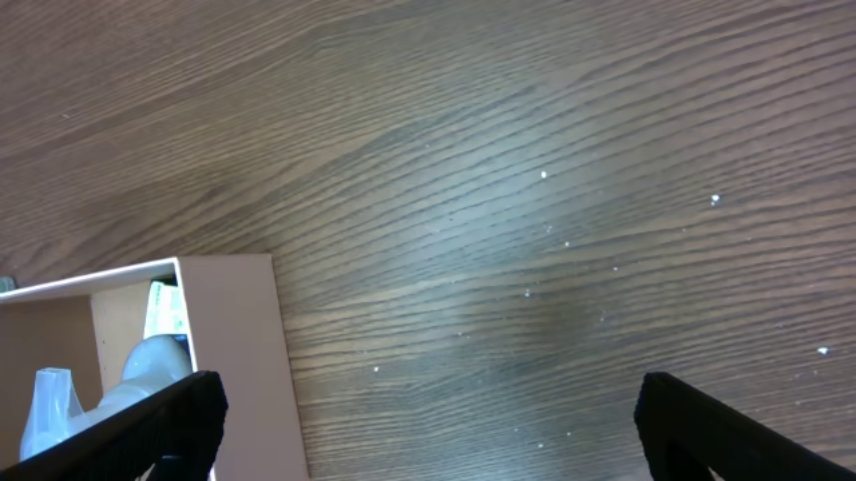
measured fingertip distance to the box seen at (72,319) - 0.407 m
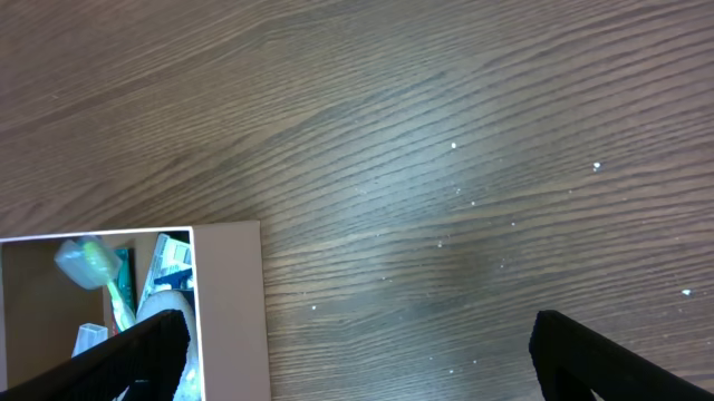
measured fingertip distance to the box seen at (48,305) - 0.394 m
